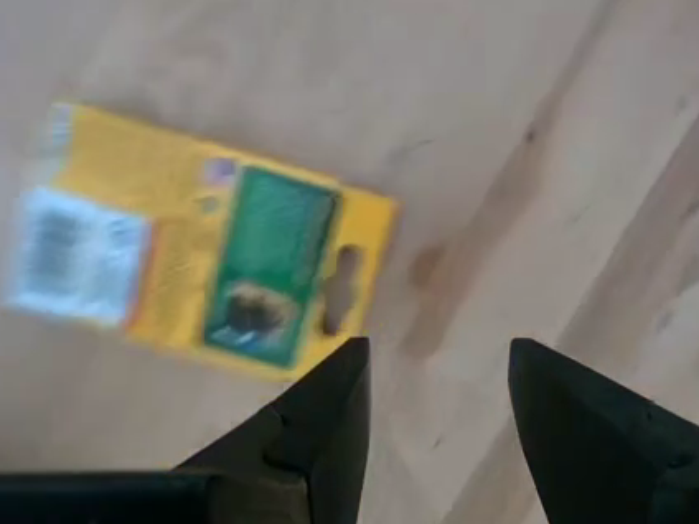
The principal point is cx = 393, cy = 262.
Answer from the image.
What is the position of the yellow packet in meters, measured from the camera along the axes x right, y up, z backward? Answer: (-0.062, 0.005, -0.172)
